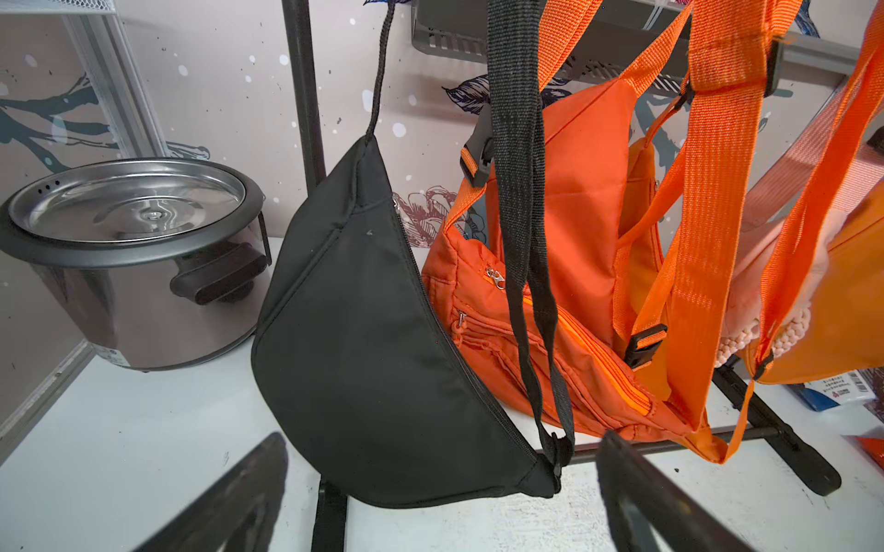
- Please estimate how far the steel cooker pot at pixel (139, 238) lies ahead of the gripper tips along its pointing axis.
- Approximately 7.4 inches.
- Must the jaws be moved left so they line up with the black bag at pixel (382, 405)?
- Yes.
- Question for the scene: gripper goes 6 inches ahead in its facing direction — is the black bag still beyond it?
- No.
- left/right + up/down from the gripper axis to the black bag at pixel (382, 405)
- Left by 1.8 inches / down by 4.4 inches.
